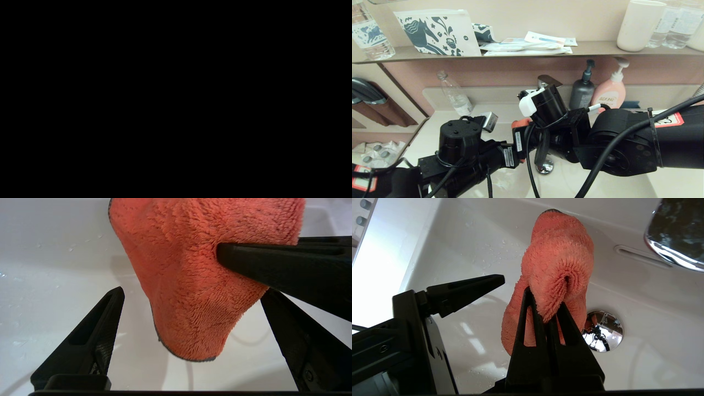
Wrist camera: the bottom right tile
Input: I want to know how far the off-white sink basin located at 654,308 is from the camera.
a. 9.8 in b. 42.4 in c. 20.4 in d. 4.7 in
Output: a
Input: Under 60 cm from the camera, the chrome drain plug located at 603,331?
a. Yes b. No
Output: a
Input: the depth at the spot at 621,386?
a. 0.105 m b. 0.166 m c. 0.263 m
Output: c
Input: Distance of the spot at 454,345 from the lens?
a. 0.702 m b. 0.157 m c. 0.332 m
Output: c
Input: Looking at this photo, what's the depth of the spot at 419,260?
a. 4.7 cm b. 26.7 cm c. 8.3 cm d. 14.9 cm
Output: b
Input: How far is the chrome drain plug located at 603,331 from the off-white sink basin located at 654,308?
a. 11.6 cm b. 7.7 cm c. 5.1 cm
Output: b
